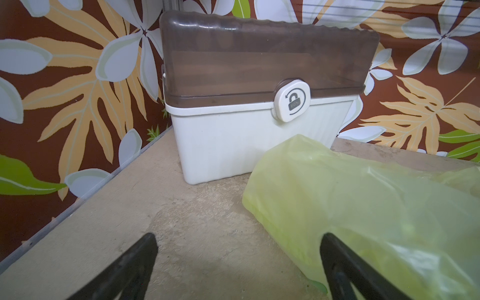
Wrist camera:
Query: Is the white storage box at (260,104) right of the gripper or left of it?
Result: Right.
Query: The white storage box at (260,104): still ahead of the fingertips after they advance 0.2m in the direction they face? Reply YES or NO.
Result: NO.
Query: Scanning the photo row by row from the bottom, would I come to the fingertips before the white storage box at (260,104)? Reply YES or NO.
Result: YES.
